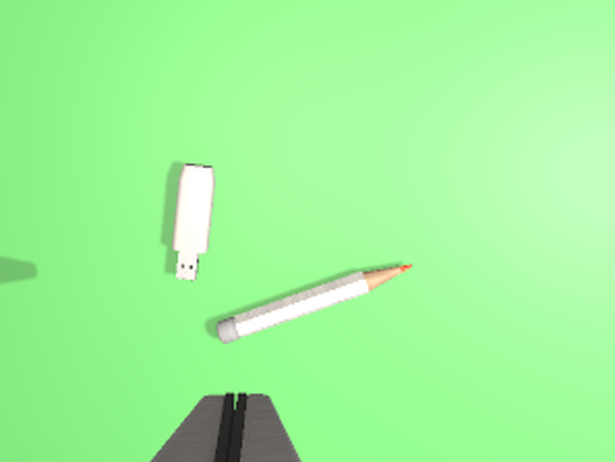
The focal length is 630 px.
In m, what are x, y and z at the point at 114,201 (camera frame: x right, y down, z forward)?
(-0.083, -0.013, 0.264)

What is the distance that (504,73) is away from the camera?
10.05 inches

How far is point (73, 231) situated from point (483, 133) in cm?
17.8

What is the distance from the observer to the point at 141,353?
27.7 centimetres

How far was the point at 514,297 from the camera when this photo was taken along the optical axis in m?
0.273

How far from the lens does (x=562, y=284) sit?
0.272m

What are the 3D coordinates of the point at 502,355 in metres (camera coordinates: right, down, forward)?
(0.082, 0.052, 0.278)

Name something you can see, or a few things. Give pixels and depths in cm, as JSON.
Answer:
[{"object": "pencil", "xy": [305, 303], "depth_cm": 26.4}, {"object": "plug", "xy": [193, 216], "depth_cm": 25.5}]

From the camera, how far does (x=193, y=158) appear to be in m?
0.261

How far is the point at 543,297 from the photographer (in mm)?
273

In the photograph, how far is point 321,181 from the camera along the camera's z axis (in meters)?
0.263

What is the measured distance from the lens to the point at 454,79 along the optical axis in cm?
25.6
